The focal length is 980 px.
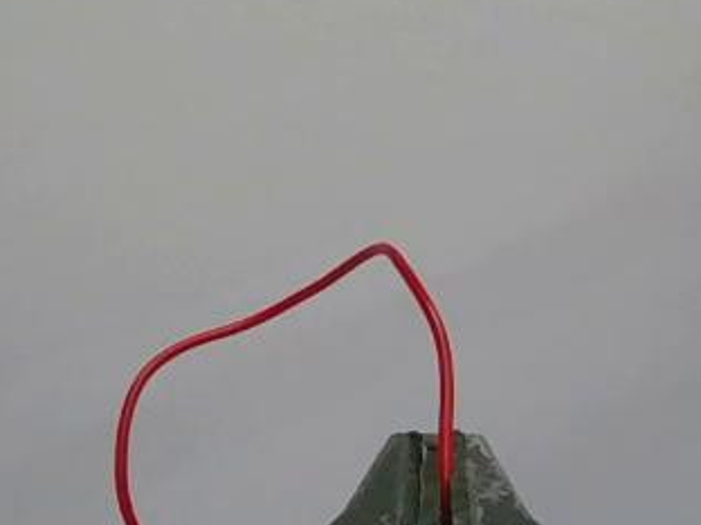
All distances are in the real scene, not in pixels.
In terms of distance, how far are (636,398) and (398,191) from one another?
0.835ft

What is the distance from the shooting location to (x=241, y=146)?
615 millimetres

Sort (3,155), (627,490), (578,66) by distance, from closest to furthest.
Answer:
(3,155)
(578,66)
(627,490)

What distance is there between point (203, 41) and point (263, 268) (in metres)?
0.141

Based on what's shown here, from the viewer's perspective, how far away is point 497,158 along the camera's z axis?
67.0 cm

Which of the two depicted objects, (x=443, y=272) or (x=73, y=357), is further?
(x=443, y=272)

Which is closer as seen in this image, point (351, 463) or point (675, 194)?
point (351, 463)

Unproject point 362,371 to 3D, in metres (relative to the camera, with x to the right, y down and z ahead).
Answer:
(0.010, 0.074, 0.659)

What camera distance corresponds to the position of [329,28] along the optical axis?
0.622 meters

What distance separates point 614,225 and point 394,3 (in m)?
0.226

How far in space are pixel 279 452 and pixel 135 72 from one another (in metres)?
0.253

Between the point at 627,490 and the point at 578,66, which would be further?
the point at 627,490

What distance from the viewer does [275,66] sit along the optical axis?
0.615 meters

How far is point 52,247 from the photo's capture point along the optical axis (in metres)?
0.590

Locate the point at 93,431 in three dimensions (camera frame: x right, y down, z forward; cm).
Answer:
(-15.5, 10.4, 61.0)

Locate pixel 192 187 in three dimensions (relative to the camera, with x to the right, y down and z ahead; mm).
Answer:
(-93, -44, 610)

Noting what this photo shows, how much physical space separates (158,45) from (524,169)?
0.832 feet

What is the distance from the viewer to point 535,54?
66.8cm

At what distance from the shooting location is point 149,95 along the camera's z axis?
59.5 centimetres

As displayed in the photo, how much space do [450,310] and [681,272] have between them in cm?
19.5

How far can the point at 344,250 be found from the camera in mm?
645

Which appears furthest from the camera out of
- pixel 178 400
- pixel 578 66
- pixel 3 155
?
pixel 578 66

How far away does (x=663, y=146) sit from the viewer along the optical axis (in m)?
0.709
